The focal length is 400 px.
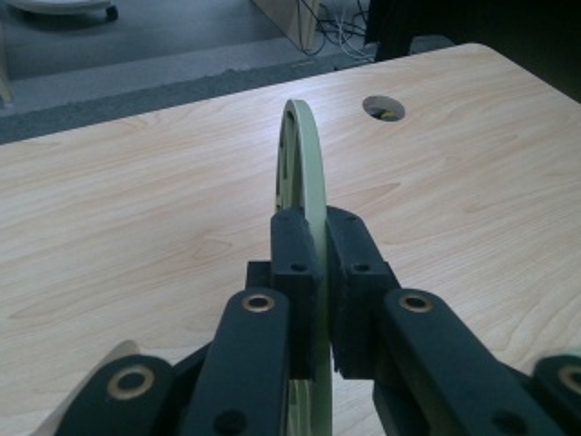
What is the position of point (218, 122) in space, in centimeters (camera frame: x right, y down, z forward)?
(-7.4, -9.8, 40.1)

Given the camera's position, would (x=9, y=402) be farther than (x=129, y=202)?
No

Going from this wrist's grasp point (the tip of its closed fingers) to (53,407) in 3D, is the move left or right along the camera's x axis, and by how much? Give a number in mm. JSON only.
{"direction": "left", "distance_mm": 142}

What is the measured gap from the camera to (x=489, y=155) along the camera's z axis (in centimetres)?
41.8

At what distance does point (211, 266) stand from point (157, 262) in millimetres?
41

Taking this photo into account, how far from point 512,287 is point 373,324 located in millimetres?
284

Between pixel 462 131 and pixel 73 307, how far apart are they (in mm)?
410

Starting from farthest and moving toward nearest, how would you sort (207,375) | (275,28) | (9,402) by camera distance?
(275,28) → (9,402) → (207,375)

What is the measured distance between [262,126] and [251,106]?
0.036 metres

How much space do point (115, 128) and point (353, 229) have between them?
0.349 metres

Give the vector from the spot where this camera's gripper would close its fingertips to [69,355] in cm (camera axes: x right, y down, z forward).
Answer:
(-14.3, 7.9, 12.6)

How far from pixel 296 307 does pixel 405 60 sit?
523mm

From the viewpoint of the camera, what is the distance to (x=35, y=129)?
3.928ft

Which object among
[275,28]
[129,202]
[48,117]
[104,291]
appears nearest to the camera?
[104,291]

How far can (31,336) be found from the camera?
24.4cm

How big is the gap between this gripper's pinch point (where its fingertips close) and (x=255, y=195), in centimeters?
23.4

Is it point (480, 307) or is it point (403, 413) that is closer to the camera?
point (403, 413)

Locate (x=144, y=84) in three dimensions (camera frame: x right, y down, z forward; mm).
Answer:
(-535, -488, 1412)

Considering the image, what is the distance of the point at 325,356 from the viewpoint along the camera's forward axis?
0.295ft

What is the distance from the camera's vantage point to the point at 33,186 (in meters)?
0.320

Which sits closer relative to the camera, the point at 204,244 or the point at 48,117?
the point at 204,244

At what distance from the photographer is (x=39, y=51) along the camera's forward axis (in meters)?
1.470

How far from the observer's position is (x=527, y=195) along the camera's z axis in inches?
15.16

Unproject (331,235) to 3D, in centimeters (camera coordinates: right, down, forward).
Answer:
(1.0, 0.4, 9.4)

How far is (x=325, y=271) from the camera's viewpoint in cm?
9.5

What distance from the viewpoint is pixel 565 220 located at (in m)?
0.370

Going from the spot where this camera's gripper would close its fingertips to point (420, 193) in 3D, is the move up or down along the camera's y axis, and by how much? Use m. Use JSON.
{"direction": "up", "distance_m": 0.030}
